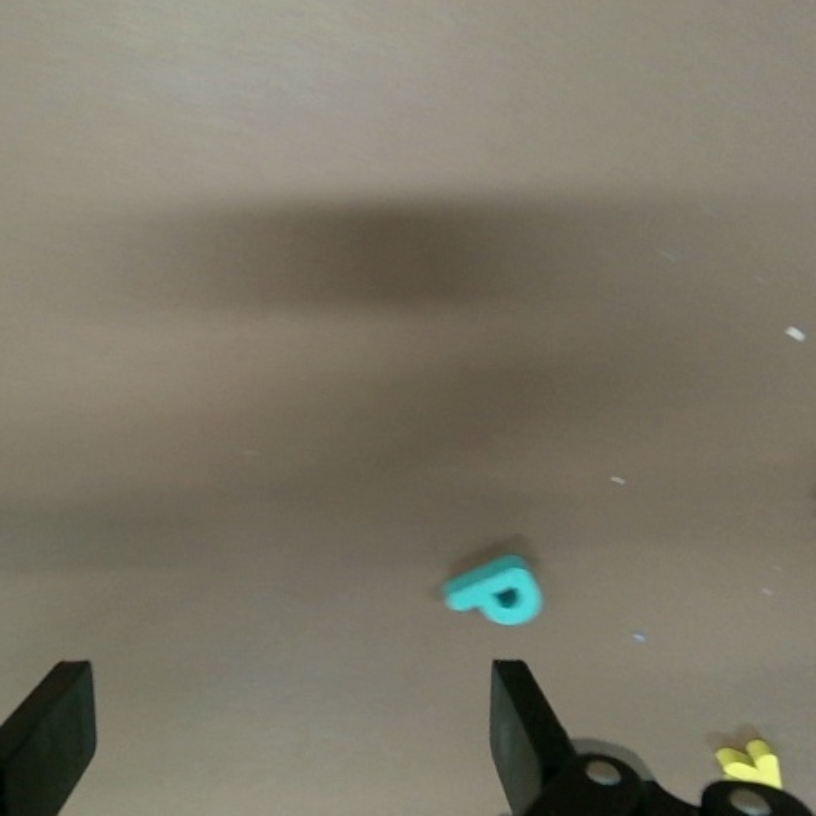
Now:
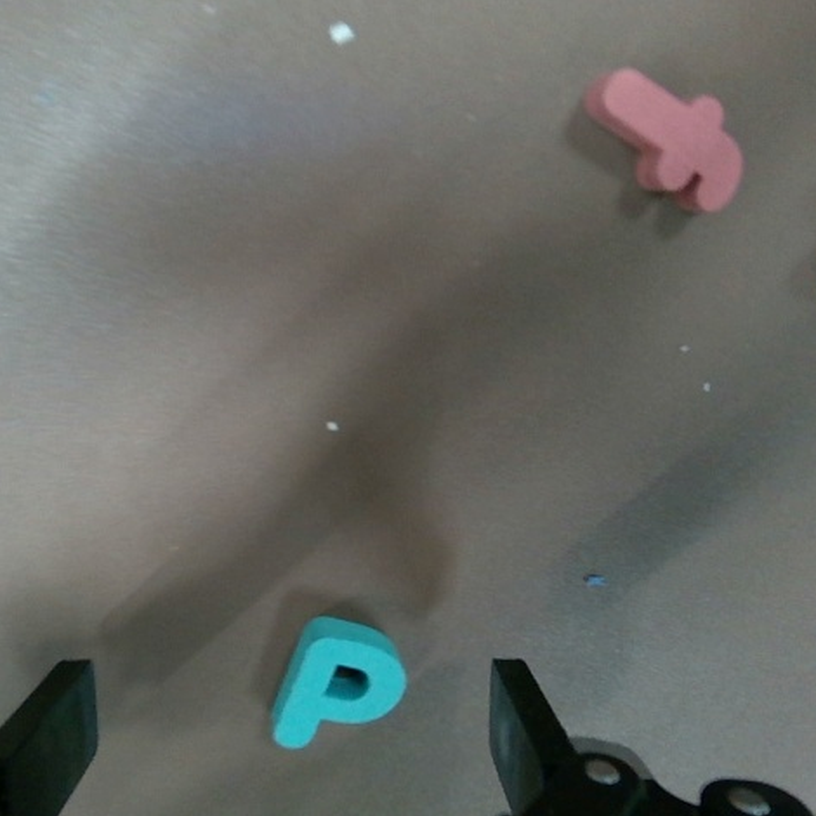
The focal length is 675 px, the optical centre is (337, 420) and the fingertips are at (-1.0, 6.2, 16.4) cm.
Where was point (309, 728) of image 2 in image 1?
[467, 604]
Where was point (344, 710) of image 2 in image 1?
[492, 609]
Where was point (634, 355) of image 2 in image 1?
[755, 553]
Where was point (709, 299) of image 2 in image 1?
[806, 557]
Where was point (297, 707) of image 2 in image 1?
[476, 591]
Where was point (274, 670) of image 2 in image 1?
[470, 562]
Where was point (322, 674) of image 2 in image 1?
[502, 584]
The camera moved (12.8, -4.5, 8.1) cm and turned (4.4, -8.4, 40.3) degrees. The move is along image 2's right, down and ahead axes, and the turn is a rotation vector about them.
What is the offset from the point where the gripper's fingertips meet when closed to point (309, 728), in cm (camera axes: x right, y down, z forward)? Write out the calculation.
Same point in image 1: (467, 604)
Lens distortion: small
Corrected for the turn = (467, 604) rotated by (-4.4, 8.4, -40.3) degrees = (683, 495)
Shift in x = 683 - 309 = 374 px
Pixels from centre = 683 - 337 = 346 px
Depth = (focal length · move right - pixels from centre · move ahead) / shift = (675 · 12.8 - 346 · 8.1) / 374 = (8640 - 2802.6) / 374 = 5837.4 / 374 = 15.6 cm
Right of the camera = (x - centre x) · depth / focal length = (309 - 337) · 15.6 / 675 = -0.6 cm
Down from the camera = (y - centre y) · depth / focal length = (728 - 420) · 15.6 / 675 = 7.1 cm
From the fingertips = (right, down, depth) - fingertips = (-0.6, 7.1, 15.6) - (-1.0, 6.2, 16.4) = (0.4, 0.9, -0.8) cm
Between the fingers? yes
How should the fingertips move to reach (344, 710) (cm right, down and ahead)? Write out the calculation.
Same point in image 1: (492, 609)
Lens distortion: small
Corrected for the turn = (492, 609) rotated by (-4.4, 8.4, -40.3) degrees = (709, 482)
Shift in x = 709 - 344 = 365 px
Pixels from centre = 709 - 337 = 372 px
Depth = (focal length · move right - pixels from centre · move ahead) / shift = (675 · 12.8 - 372 · 8.1) / 365 = (8640 - 3013.2) / 365 = 5626.8 / 365 = 15.4 cm
Right of the camera = (x - centre x) · depth / focal length = (344 - 337) · 15.4 / 675 = 0.2 cm
Down from the camera = (y - centre y) · depth / focal length = (710 - 420) · 15.4 / 675 = 6.6 cm
From the fingertips = (right, down, depth) - fingertips = (0.2, 6.6, 15.4) - (-1.0, 6.2, 16.4) = (1.2, 0.4, -1.0) cm
Between the fingers? yes
